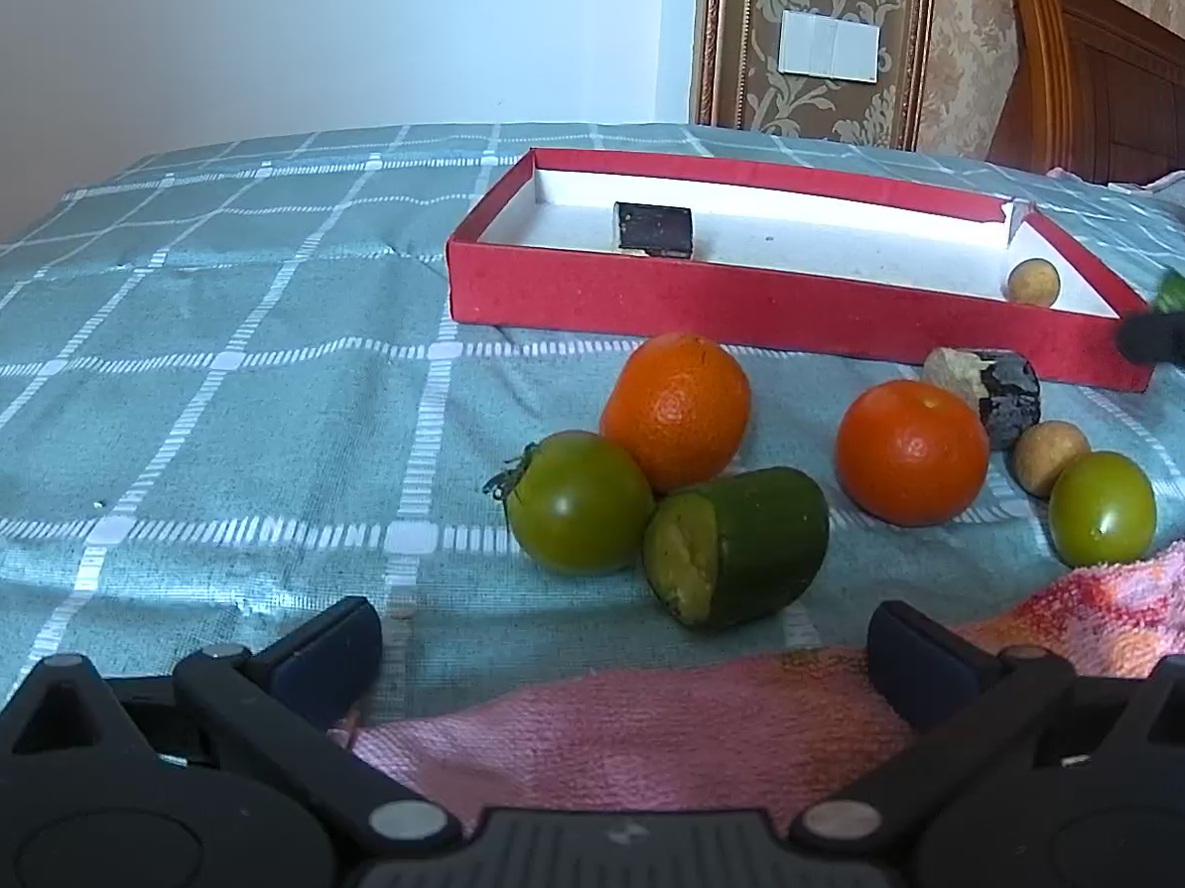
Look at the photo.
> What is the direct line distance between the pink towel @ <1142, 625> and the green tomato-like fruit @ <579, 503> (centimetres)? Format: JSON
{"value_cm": 13.3}
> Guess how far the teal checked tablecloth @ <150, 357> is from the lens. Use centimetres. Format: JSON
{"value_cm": 25.0}
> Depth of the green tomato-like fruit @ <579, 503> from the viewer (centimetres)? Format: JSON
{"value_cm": 15.8}
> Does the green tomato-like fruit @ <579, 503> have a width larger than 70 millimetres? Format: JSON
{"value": false}
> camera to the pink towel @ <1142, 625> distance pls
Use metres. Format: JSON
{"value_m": 0.135}
